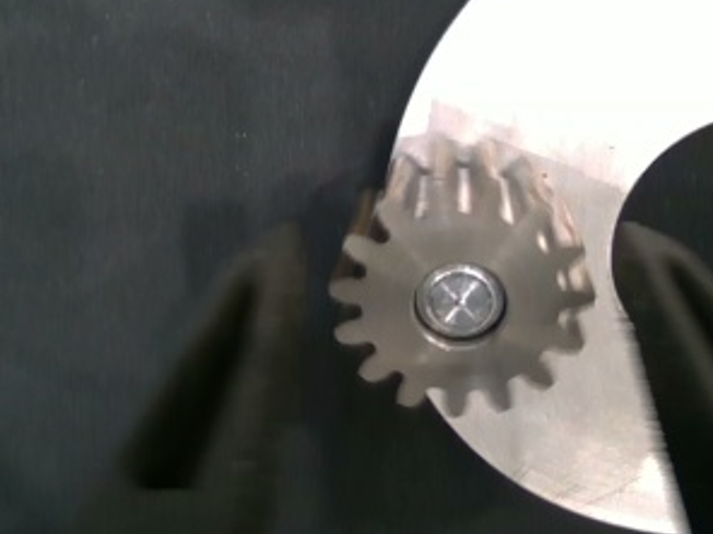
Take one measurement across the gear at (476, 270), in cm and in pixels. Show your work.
Actual size ≈ 4.1 cm
Opposite edges: (400, 399), (533, 176)
Size in the image = sqrt((533 - 400)^2 + (399 - 176)^2) = 260 px
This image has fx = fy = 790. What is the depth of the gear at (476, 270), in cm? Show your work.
Depth = focal length * actual size / size in the image = 790 * 4.1 / 260 = 12.5 cm
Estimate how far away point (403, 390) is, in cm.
12.6
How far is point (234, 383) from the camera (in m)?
0.092
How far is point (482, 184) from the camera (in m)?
0.121
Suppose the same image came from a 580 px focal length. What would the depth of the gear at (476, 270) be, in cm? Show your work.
Depth = focal length * actual size / size in the image = 580 * 4.1 / 260 = 9.1 cm
